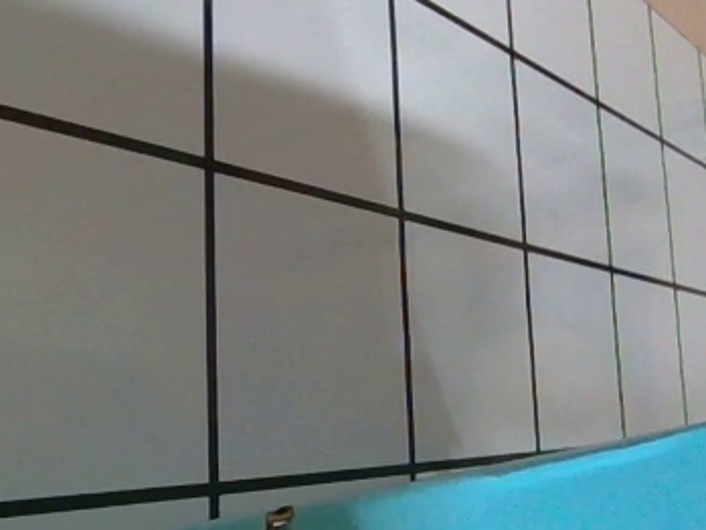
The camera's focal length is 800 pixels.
Of pixel (300, 385) and pixel (19, 35), the shallower in depth is pixel (19, 35).
Seen from the camera, pixel (5, 160) lies at a depth of 7.8 in.
In the real scene, pixel (300, 385) and pixel (674, 245) are separated by 15.0 in, point to point.
For pixel (674, 245) versus pixel (181, 164), closer to the camera is pixel (181, 164).
In camera coordinates, pixel (170, 454) has a depth of 8.8 in.
The segment joining pixel (181, 164) and pixel (170, 454) has a length of 3.4 in.
The distance of pixel (19, 35) from pixel (5, 160) is about 1.4 in.
Pixel (5, 524) appears at a camera distance of 7.2 in.
